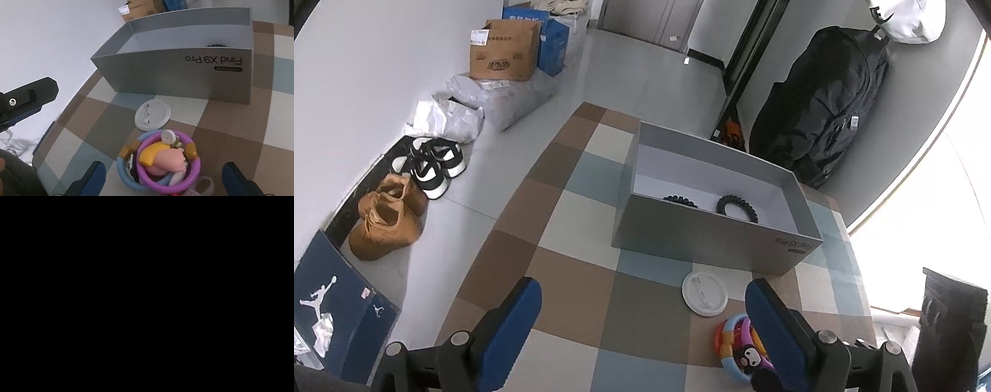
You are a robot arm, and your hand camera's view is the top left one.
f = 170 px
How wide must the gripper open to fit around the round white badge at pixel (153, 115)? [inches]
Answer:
Approximately 1.6 in
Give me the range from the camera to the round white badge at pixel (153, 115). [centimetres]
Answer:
Approximately 18.0 cm
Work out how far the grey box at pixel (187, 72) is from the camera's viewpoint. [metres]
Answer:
Approximately 0.148 m
